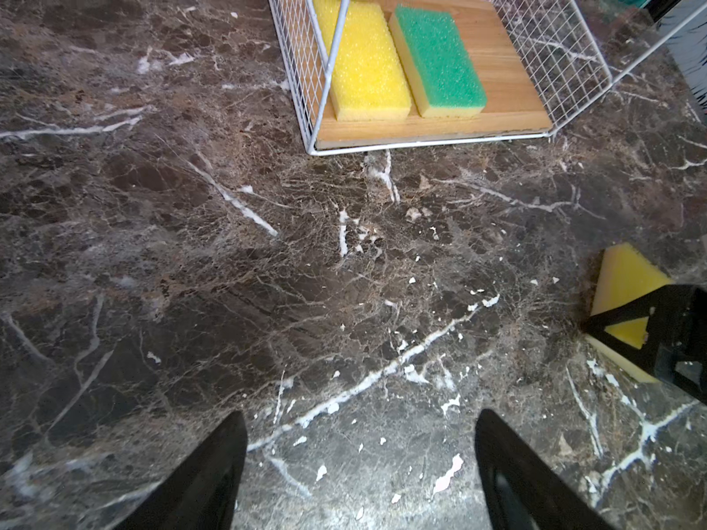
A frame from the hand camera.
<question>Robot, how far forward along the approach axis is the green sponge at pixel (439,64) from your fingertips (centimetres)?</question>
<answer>28.8</answer>
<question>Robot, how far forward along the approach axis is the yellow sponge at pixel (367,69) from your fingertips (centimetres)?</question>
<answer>25.0</answer>
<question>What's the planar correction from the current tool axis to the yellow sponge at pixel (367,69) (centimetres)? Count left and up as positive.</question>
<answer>-1.2, 10.8</answer>
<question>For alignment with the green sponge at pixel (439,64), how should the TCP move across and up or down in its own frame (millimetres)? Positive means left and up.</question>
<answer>-86, 114</answer>
